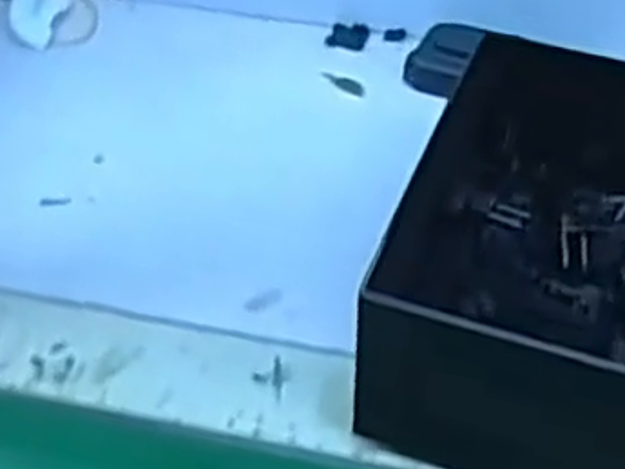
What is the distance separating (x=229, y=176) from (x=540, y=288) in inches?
7.60

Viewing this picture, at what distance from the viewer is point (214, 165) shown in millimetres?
598

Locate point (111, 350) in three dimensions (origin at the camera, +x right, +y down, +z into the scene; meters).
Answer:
(-0.089, 0.051, 0.505)

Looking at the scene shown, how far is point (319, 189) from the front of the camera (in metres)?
0.574

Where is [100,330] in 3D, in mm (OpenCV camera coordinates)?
(-96, 43, 513)

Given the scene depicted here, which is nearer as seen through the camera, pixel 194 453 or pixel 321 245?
pixel 194 453

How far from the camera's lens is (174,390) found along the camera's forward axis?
48.7 centimetres

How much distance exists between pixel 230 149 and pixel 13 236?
0.403 feet

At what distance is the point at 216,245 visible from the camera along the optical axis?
21.71 inches

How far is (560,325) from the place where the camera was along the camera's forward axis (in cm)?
45.9

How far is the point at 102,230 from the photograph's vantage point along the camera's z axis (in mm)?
562

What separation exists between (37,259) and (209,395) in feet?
0.403

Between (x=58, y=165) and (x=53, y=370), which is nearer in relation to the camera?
(x=53, y=370)

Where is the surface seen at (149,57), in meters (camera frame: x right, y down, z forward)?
(-0.098, -0.108, 0.672)

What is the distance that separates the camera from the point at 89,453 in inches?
19.87

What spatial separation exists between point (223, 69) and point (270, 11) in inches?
2.23

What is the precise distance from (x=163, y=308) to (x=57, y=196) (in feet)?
0.333

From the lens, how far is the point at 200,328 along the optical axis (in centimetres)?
51.2

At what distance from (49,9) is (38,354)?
0.269 m

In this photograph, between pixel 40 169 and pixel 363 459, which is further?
pixel 40 169

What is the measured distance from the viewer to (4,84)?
0.653 m
